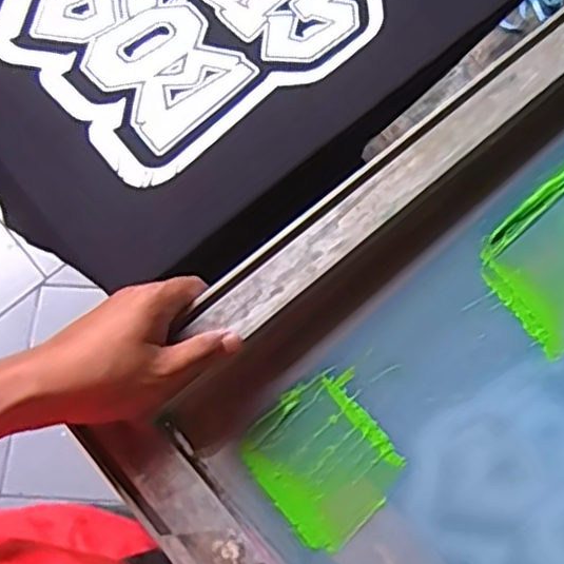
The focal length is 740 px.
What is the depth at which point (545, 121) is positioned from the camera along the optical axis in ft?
1.766

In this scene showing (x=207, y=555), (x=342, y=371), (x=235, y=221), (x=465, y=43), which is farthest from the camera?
(x=465, y=43)

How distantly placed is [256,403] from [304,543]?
90 millimetres

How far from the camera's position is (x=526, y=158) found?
532mm

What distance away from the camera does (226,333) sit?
18.20 inches

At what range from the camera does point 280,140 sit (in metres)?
0.571

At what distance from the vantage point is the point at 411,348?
1.637 ft

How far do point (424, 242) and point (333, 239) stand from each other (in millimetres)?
70

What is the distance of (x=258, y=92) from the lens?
1.915 feet

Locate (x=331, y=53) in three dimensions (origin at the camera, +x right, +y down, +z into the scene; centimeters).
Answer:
(4.1, -18.6, 59.2)

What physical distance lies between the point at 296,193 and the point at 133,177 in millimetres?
123

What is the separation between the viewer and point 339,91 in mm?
582

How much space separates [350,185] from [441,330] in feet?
0.385

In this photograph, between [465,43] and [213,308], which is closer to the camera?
[213,308]

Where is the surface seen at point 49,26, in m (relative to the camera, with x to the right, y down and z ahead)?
(-0.186, -0.208, 0.610)

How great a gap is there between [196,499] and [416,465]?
0.458ft

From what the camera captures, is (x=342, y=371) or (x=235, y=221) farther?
(x=235, y=221)

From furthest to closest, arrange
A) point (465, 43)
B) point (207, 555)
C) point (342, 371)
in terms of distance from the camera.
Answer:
point (465, 43) > point (342, 371) > point (207, 555)

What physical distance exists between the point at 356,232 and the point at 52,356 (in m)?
0.203

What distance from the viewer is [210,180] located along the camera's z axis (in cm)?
56.5

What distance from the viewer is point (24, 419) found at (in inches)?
16.87

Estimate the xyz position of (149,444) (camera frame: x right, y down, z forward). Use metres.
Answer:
(-0.076, 0.094, 0.452)
